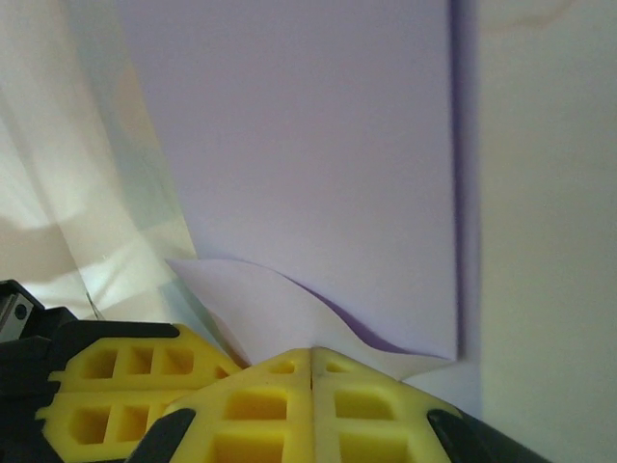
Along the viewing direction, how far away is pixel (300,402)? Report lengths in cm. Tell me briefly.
6.6 centimetres or so.
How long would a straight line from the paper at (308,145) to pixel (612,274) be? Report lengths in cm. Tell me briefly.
About 4.7 centimetres apart.
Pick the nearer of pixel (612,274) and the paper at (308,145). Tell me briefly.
Closer: pixel (612,274)
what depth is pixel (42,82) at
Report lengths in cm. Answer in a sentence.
It's roughly 25.8 centimetres from the lens.
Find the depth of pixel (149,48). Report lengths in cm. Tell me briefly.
Around 10.5 centimetres.
